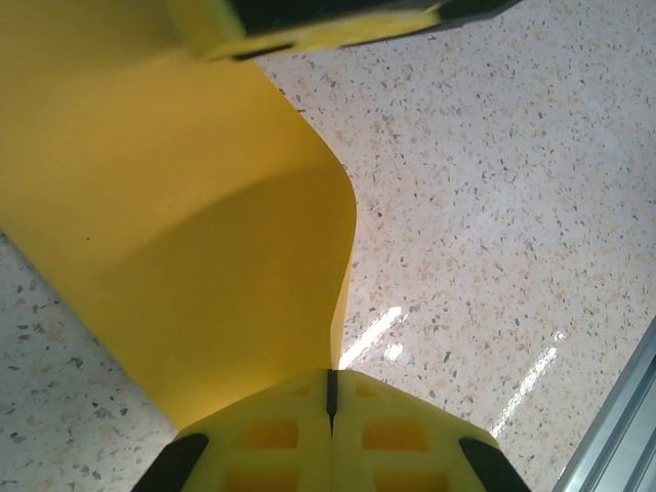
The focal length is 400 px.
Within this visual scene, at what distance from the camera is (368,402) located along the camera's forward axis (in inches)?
2.93

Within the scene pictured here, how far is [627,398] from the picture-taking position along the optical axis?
0.24m

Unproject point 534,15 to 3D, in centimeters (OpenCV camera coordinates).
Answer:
(12.2, -13.6, 23.3)

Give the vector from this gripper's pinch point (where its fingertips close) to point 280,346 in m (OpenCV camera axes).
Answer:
(-0.019, 0.003, 0.054)

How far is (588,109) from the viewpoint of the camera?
0.812 ft

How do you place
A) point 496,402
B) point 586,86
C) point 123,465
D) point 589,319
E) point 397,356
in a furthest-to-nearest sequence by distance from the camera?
point 586,86 → point 589,319 → point 496,402 → point 397,356 → point 123,465

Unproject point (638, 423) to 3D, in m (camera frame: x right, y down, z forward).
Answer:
(0.187, 0.107, 0.238)

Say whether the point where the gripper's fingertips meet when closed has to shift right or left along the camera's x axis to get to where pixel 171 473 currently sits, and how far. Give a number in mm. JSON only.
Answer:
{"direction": "left", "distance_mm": 23}

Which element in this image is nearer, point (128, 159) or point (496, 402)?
point (128, 159)

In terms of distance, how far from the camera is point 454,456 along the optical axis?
5.8 cm

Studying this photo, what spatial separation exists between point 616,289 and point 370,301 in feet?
0.57

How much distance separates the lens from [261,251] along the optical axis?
0.15 meters

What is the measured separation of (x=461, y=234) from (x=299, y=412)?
14.5 centimetres

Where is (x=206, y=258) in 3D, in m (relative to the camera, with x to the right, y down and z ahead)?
(-0.043, 0.005, 0.140)

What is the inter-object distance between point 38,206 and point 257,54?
8.0 cm

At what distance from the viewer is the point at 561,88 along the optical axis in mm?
238

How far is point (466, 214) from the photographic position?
0.20 m

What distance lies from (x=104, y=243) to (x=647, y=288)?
0.31 meters

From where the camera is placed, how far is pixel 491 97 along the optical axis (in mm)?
211

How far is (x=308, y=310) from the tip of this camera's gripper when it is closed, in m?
0.06

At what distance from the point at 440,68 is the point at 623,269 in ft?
0.56

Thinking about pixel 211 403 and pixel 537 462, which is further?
pixel 537 462

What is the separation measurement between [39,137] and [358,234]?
0.378 feet

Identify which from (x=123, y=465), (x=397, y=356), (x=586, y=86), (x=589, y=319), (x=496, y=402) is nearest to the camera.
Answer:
(x=123, y=465)

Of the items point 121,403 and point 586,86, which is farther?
point 586,86

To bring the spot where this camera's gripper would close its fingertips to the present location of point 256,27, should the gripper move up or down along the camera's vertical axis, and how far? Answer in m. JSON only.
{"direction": "up", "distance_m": 0.076}

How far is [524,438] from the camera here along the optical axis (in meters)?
0.20
